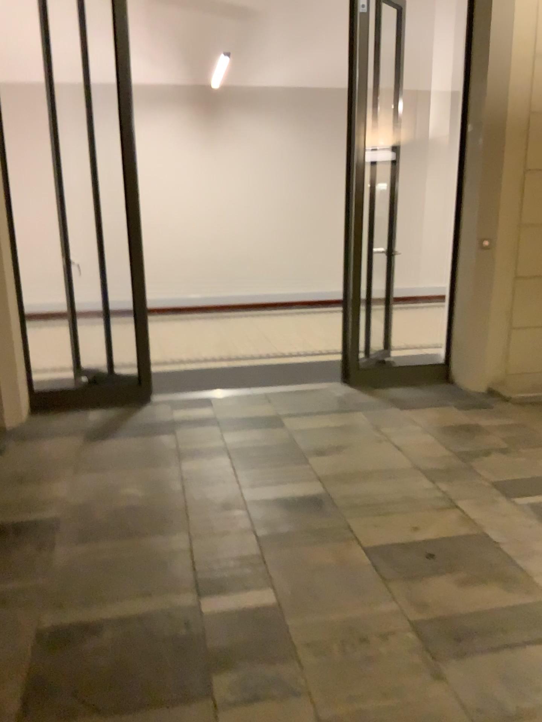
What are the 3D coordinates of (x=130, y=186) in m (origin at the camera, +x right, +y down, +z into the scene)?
(-1.01, -1.20, 4.36)

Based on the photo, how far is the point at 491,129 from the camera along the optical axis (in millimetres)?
4457

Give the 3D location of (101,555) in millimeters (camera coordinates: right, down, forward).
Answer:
(-744, 897, 2678)

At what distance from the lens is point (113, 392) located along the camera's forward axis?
15.9 feet

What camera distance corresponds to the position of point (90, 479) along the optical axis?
11.2 feet

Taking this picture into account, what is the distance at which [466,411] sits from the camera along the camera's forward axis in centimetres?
443

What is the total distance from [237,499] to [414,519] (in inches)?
35.7

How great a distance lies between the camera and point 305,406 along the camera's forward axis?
4.58m

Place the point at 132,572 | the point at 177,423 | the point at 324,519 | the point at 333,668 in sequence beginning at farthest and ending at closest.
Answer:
the point at 177,423, the point at 324,519, the point at 132,572, the point at 333,668

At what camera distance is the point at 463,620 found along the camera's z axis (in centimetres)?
225

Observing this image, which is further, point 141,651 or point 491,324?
point 491,324

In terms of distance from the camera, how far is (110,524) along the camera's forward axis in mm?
2934

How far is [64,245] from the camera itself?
3.88 m

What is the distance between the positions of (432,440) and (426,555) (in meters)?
1.36

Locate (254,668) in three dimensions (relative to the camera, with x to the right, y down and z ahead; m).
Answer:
(-0.05, 1.05, 2.02)

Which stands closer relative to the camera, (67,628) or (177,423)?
(67,628)

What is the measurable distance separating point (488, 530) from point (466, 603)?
60 centimetres

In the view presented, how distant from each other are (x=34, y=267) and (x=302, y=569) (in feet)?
10.4

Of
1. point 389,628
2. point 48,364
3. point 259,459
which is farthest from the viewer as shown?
point 48,364

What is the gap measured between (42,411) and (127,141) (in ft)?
6.79

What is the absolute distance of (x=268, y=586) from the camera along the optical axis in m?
2.46

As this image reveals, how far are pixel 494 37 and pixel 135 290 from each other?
318cm

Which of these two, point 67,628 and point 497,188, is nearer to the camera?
point 67,628
